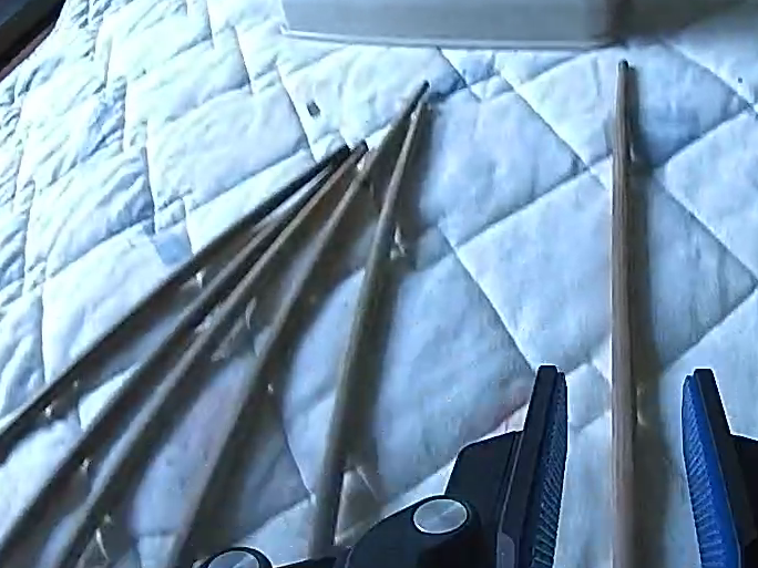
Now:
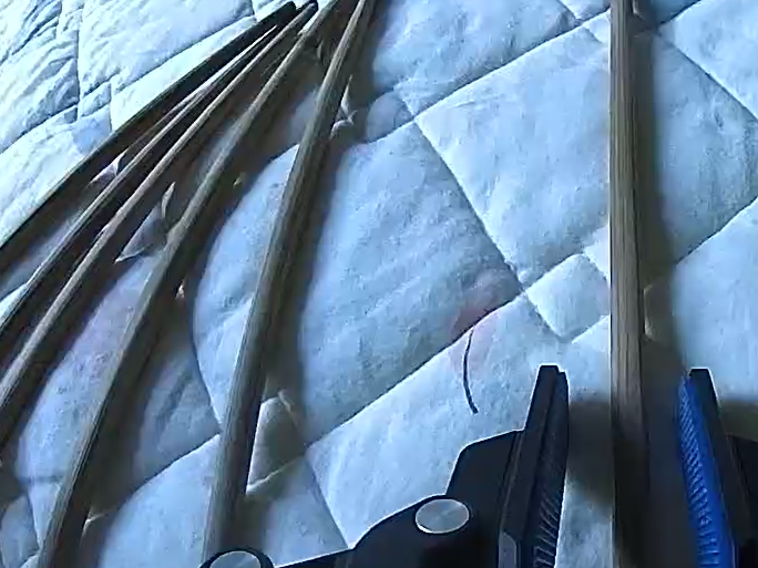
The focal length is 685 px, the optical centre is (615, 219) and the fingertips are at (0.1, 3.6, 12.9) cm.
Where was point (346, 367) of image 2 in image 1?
[411, 448]
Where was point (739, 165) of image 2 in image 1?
[714, 291]
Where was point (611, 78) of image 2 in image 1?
[612, 217]
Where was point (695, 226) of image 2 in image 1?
[678, 341]
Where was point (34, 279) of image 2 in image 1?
[134, 372]
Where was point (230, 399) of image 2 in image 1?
[320, 472]
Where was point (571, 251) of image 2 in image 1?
[582, 361]
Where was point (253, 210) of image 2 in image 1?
[328, 324]
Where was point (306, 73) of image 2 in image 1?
[363, 208]
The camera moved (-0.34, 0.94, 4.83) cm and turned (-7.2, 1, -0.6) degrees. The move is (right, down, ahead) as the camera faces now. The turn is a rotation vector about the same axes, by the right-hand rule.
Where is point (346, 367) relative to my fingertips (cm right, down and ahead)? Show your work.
Same point in image 1: (411, 448)
Lens distortion: noticeable, but triangulation still works here
Corrected for the turn = (411, 448) rotated by (7.2, -1, 0.6) degrees = (403, 355)
Disparity in x = 403 − 346 = 57 px
Pixels from centre = 403 − 615 = -212 px
Depth = (focal length × move right − pixels from centre × move ahead) / disparity = (685 × (-0.34) − (-212) × 4.83) / 57 = (-232.9 − (-1023.96)) / 57 = 791.06 / 57 = 13.9 cm
Right of the camera ≈ -5.8 cm
Down from the camera ≈ 3.2 cm
From the fingertips = (right, down, depth) − fingertips = (-5.8, 3.2, 13.9) − (0.1, 3.6, 12.9) = (-5.9, -0.4, 1.0) cm
Would closing now pinch that exact spot? no
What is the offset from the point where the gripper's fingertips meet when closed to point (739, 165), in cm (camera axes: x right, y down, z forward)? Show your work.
Same point in image 1: (714, 291)
Lens distortion: small
Corrected for the turn = (714, 291) rotated by (7.2, -1, 0.6) degrees = (701, 206)
Disparity in y = 206 − 165 = 41 px
Pixels from centre = 206 − 219 = -13 px
Depth = (focal length × move down − pixels from centre × move ahead) / disparity = (685 × 0.94 − (-13) × 4.83) / 41 = (643.9 − (-62.79)) / 41 = 706.69 / 41 = 17.2 cm
Right of the camera = (x − centre x) × depth / focal length = (739 − 615) × 17.2 / 685 = 3.1 cm
Down from the camera = (y − centre y) × depth / focal length = (165 − 219) × 17.2 / 685 = -1.4 cm
From the fingertips = (right, down, depth) − fingertips = (3.1, -1.4, 17.2) − (0.1, 3.6, 12.9) = (3.0, -5.0, 4.3) cm
Would closing now pinch that exact spot? no
